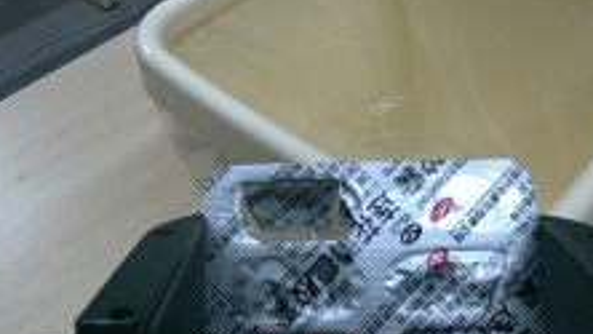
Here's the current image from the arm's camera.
Q1. Please compute the straight-line distance between the spot at pixel [439, 92] and the spot at pixel [164, 44].
(1) 22.2 inches
(2) 6.6 inches
(3) 3.6 inches
(4) 12.1 inches
A1. 2

Q2. Along the viewing direction, how far away is the spot at pixel [164, 44]?
(1) 16.1 inches
(2) 8.0 inches
(3) 32.4 inches
(4) 4.0 inches
A2. 2

Q3. Which is nearest the camera out of the spot at pixel [580, 38] and the spot at pixel [439, 92]?
(1) the spot at pixel [580, 38]
(2) the spot at pixel [439, 92]
A3. 1

